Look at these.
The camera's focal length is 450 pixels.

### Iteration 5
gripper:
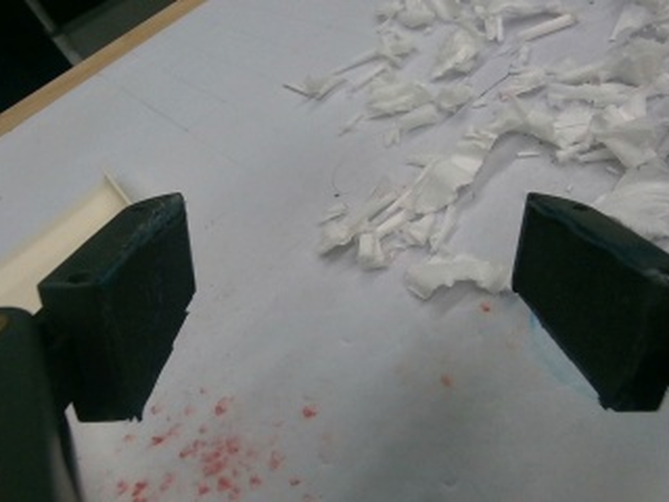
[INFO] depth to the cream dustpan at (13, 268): 23.0cm
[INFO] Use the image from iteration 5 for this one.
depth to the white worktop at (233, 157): 24.1cm

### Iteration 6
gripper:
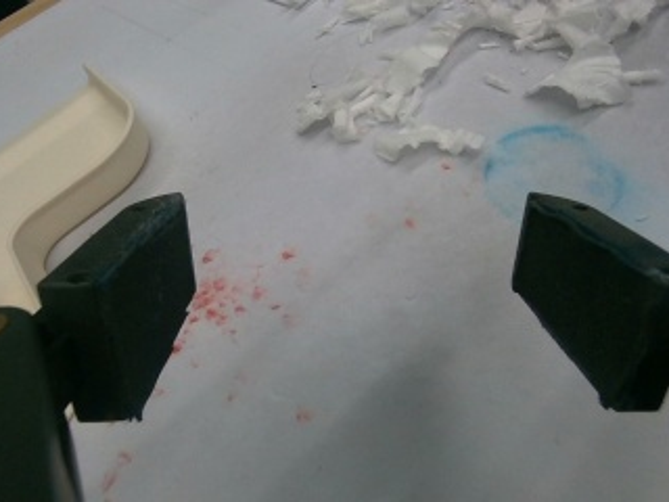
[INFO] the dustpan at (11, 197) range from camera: 21.9cm
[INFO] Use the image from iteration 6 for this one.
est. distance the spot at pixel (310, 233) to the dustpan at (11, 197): 16.0cm
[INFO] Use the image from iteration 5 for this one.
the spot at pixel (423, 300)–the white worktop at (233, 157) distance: 13.5cm
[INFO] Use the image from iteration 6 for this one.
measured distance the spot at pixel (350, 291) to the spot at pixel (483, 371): 4.8cm
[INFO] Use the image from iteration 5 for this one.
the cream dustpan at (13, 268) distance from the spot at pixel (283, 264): 15.1cm
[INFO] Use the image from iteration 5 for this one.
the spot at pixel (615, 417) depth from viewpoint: 12.5cm
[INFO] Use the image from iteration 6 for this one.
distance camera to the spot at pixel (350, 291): 15.0cm
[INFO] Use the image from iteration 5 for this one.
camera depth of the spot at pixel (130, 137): 28.3cm
